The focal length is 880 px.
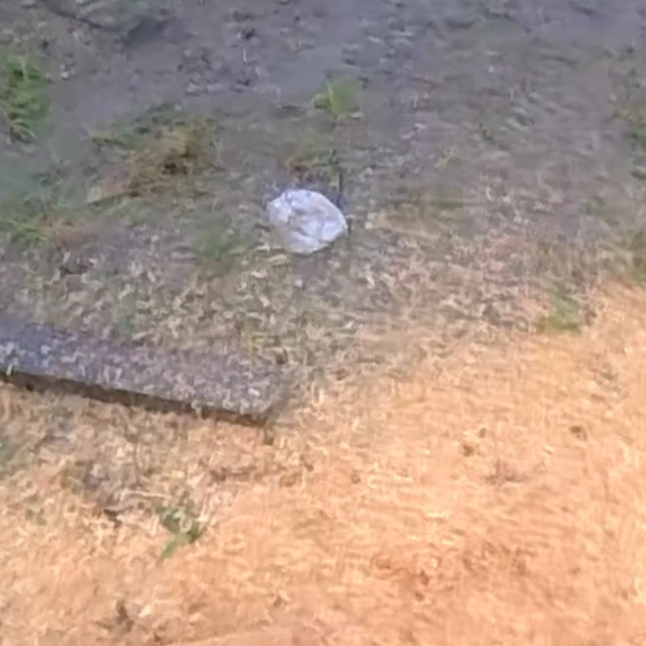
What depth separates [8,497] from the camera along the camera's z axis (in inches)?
50.68

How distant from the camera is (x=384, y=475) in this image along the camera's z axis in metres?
1.40

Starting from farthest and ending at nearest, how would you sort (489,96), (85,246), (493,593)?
(489,96)
(85,246)
(493,593)

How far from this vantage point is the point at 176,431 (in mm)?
1393

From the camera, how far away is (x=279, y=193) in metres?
1.64

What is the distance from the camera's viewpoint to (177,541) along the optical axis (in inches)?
50.61

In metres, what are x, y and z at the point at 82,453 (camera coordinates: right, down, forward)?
(-0.365, 0.197, 1.343)

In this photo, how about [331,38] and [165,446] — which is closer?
[165,446]

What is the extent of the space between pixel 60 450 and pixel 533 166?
1.07m

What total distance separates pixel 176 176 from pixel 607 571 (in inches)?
37.82

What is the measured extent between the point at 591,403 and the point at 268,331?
557 mm

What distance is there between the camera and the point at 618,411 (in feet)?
5.05

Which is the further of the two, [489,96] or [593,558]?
[489,96]

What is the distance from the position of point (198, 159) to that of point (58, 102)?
0.995 ft

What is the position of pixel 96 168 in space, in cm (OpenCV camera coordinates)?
(-40.9, -27.8, 155.7)

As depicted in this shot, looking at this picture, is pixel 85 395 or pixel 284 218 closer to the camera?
pixel 85 395

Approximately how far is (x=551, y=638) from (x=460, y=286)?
0.59 metres

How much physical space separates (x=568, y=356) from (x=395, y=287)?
0.32 metres

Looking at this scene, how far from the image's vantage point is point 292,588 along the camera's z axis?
1285 millimetres

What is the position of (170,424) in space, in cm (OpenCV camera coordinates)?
(-24.1, 15.8, 139.8)

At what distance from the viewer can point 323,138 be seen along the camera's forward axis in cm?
172.1

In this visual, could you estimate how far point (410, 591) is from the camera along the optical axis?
1310 millimetres

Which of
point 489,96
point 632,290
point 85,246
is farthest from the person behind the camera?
point 489,96
